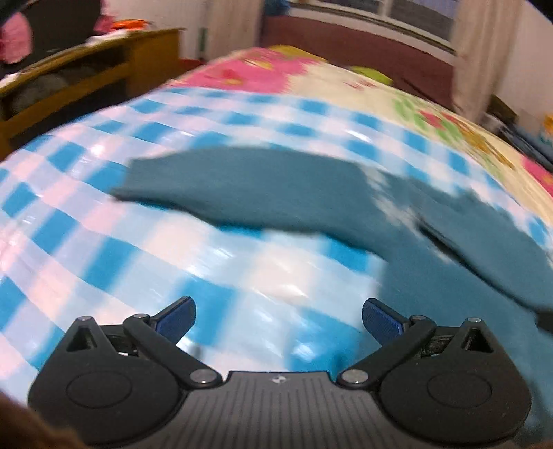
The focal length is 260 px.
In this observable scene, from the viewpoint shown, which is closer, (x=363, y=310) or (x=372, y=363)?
(x=372, y=363)

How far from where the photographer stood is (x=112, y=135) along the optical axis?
0.337 meters

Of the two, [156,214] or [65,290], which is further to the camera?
[156,214]

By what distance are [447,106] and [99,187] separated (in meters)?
2.161

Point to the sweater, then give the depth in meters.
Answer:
[467,276], 0.241 meters

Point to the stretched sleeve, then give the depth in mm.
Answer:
[242, 190], 266 mm

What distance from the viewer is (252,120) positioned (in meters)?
0.415

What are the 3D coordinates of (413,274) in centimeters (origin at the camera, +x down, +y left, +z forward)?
(3.3, -12.8, 22.0)

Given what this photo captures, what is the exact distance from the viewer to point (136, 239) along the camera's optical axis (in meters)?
0.231

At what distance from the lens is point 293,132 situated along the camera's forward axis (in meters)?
0.393

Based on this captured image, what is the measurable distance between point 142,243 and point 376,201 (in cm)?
26.2

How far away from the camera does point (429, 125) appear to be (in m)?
0.622

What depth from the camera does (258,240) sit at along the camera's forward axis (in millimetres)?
242

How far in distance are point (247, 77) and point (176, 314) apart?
712 mm

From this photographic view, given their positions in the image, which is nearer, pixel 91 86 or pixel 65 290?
pixel 65 290

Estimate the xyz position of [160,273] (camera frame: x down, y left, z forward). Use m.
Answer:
(0.030, 0.104, 0.211)

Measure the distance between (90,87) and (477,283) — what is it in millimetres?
1222

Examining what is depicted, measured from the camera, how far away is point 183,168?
289 mm

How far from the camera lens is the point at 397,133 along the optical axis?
0.443 m
